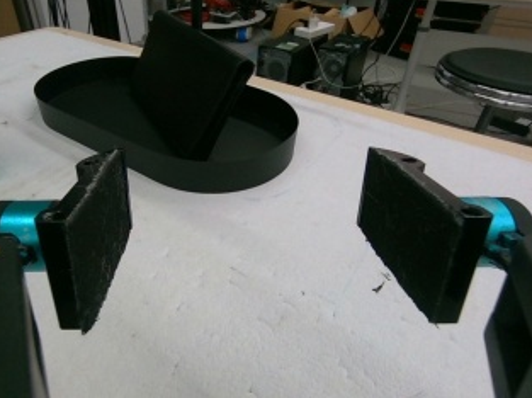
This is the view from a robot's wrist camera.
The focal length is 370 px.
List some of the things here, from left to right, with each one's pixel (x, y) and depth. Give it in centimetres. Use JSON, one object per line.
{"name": "black oval tray", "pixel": [90, 102], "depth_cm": 42.5}
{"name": "black wallet", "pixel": [186, 82], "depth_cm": 33.8}
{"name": "black speaker", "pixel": [288, 58], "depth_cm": 154.7}
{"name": "cardboard box", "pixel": [289, 16], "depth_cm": 247.7}
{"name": "black speaker", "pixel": [340, 58], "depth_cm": 159.4}

